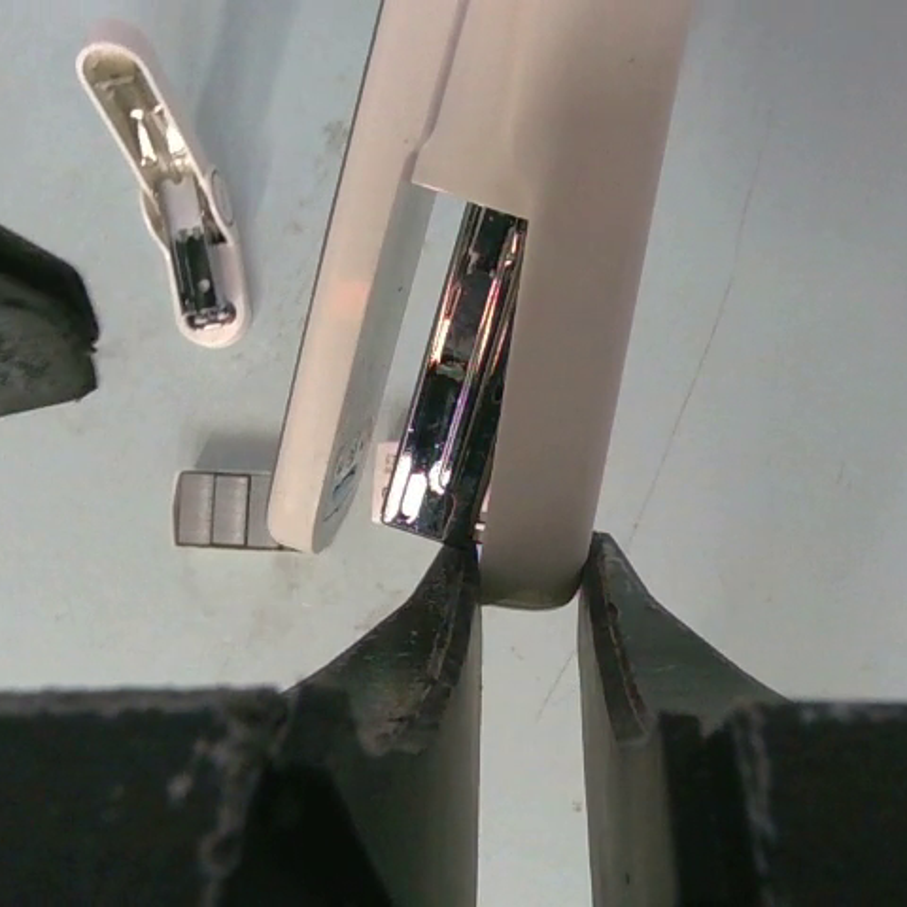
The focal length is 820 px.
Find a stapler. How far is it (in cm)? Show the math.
Location: (514, 104)
Opposite edges: (323, 248), (634, 309)
Span in the image = sqrt((634 - 323)^2 + (309 - 248)^2) = 317 px
Real span: about 4.3 cm
Depth = focal length * real span / span in the image = 820 * 4.3 / 317 = 11.1 cm
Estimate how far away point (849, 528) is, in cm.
32.0
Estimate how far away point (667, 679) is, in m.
0.081
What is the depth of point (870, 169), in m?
0.328
